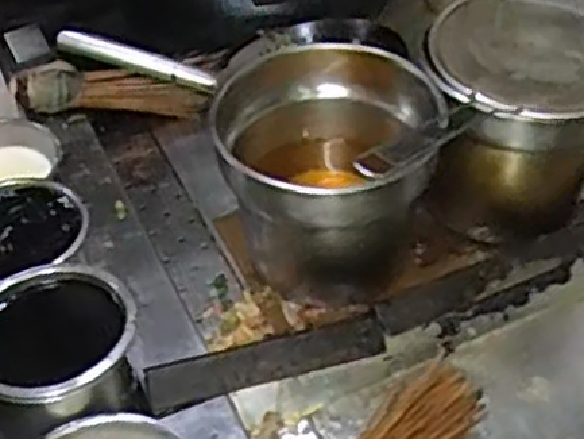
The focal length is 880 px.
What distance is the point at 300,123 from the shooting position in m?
1.010

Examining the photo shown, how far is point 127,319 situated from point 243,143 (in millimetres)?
289

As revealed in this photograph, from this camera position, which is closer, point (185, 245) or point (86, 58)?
point (185, 245)

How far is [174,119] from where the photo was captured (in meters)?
1.239

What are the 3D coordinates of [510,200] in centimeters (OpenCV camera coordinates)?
(24.4, -2.2, 100.8)

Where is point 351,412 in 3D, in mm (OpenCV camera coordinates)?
(59, 193, 910)

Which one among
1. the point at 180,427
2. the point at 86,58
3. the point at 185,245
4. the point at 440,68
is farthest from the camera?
the point at 86,58

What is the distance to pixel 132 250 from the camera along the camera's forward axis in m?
1.036

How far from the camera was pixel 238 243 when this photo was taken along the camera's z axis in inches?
42.54

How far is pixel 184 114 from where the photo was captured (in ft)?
4.031

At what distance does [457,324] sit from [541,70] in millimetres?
293

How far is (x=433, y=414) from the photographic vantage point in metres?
0.835

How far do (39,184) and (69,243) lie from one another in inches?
3.90

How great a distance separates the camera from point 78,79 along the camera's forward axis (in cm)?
120.3

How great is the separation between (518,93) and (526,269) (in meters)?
0.194

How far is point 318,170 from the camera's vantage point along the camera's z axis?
1008mm

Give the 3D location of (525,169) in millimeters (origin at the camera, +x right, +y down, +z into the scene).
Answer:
(253, -55, 977)

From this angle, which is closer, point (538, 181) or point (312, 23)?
point (538, 181)

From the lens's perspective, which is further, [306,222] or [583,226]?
[583,226]

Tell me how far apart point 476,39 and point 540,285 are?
285 millimetres

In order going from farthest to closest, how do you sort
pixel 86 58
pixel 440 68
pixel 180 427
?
1. pixel 86 58
2. pixel 440 68
3. pixel 180 427

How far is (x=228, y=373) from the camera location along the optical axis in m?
0.895

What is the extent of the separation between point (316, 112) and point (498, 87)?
0.203m
